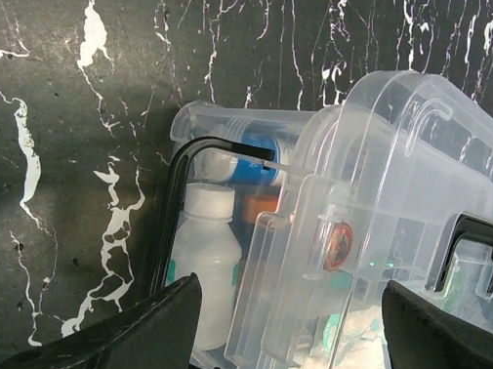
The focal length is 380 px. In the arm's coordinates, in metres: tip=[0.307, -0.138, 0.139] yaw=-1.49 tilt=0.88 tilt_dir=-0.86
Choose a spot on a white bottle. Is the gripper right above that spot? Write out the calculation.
White bottle: pixel (207, 250)
Going straight down, the gripper lands at: (288, 284)
Error right in the picture ~ 0.014 m, ignoring height (the point only appears left of the landing spot because of the viewpoint)
Error up in the picture ~ -0.017 m, ignoring height (the point only appears above the landing spot because of the viewpoint)
Picture right, in the arm's axes = (cos(yaw), sin(yaw)) = (cos(-1.49), sin(-1.49)) = (0.081, -0.997)
Picture up, in the arm's axes = (-sin(yaw), cos(yaw)) = (0.997, 0.081)
Move = error right * picture right + error up * picture up = 0.014 * (0.081, -0.997) + (-0.017) * (0.997, 0.081) = (-0.016, -0.015) m
Target = tip + move = (0.307, -0.138) + (-0.016, -0.015) = (0.291, -0.153) m
Length of the move = sqrt((-0.016)**2 + (-0.015)**2) = 0.022 m
Lined up (within 0.02 m)? 0.022 >= 0.02, so no
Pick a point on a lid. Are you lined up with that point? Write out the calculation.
Lid: pixel (207, 201)
Going straight down, the gripper lands at: (288, 284)
Error right in the picture ~ 0.021 m, ignoring height (the point only appears left of the landing spot because of the viewpoint)
Error up in the picture ~ 0.008 m
Picture right, in the arm's axes = (cos(yaw), sin(yaw)) = (cos(-1.49), sin(-1.49)) = (0.081, -0.997)
Picture up, in the arm's axes = (-sin(yaw), cos(yaw)) = (0.997, 0.081)
Move = error right * picture right + error up * picture up = 0.021 * (0.081, -0.997) + 0.008 * (0.997, 0.081) = (0.010, -0.020) m
Target = tip + move = (0.307, -0.138) + (0.010, -0.020) = (0.317, -0.158) m
Length of the move = sqrt(0.010**2 + (-0.020)**2) = 0.022 m
Lined up (within 0.02 m)? 0.022 >= 0.02, so no
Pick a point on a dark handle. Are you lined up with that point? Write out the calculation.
Dark handle: pixel (472, 228)
Going straight down, the gripper lands at: (288, 284)
Error right in the picture ~ 0.163 m
Error up in the picture ~ -0.020 m, ignoring height (the point only appears above the landing spot because of the viewpoint)
Picture right, in the arm's axes = (cos(yaw), sin(yaw)) = (cos(-1.49), sin(-1.49)) = (0.081, -0.997)
Picture up, in the arm's axes = (-sin(yaw), cos(yaw)) = (0.997, 0.081)
Move = error right * picture right + error up * picture up = 0.163 * (0.081, -0.997) + (-0.020) * (0.997, 0.081) = (-0.007, -0.164) m
Target = tip + move = (0.307, -0.138) + (-0.007, -0.164) = (0.300, -0.302) m
Length of the move = sqrt((-0.007)**2 + (-0.164)**2) = 0.164 m
Lined up (within 0.02 m)? 0.164 >= 0.02, so no
